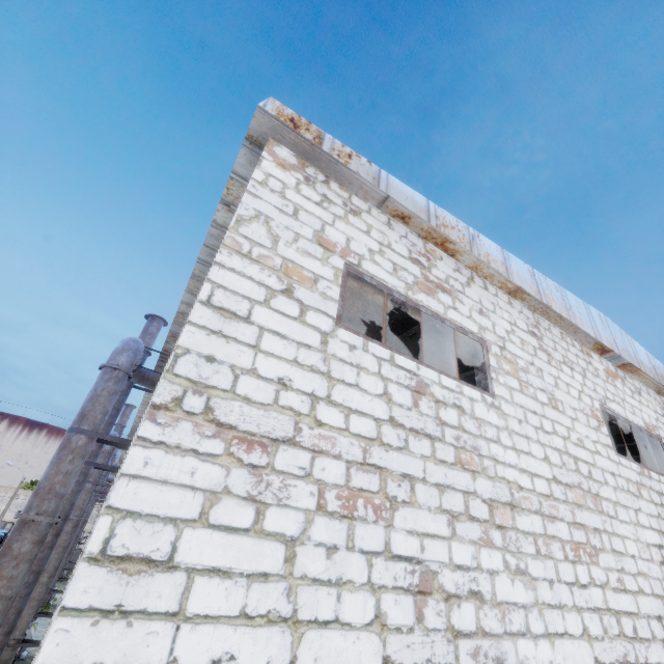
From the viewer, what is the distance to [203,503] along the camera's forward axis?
2449 millimetres

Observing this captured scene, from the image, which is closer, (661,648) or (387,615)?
(387,615)

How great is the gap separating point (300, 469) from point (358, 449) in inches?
26.8

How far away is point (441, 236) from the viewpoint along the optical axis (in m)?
5.80

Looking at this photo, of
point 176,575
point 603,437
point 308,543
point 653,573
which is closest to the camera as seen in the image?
point 176,575

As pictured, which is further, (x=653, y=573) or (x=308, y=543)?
(x=653, y=573)

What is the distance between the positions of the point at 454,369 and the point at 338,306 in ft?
24.8

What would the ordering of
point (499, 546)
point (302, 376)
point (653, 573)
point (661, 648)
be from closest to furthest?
point (302, 376) < point (499, 546) < point (661, 648) < point (653, 573)

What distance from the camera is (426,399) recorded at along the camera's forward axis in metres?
4.20

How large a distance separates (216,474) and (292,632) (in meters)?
1.24

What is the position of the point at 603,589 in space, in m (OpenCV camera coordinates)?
(3.66, 3.48, 4.48)

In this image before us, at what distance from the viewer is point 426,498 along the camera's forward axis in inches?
140

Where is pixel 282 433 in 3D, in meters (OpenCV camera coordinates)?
(-0.45, 0.91, 3.00)

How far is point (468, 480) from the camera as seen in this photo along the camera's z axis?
13.1 feet

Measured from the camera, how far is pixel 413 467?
3.63m

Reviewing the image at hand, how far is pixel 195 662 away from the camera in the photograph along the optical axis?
2072mm

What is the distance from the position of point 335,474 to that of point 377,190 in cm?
421

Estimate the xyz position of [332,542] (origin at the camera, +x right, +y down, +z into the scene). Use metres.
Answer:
(0.00, 1.79, 2.83)

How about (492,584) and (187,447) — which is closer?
(187,447)

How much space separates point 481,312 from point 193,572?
5.50m

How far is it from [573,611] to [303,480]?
3927mm

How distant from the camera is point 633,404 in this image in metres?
8.00

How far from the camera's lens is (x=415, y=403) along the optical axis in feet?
13.3
